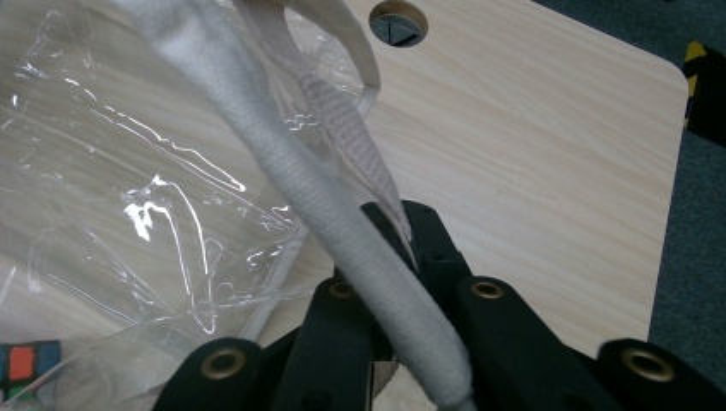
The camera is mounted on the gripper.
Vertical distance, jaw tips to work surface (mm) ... 135
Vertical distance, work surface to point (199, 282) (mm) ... 0
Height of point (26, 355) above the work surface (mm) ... 21
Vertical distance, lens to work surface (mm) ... 243
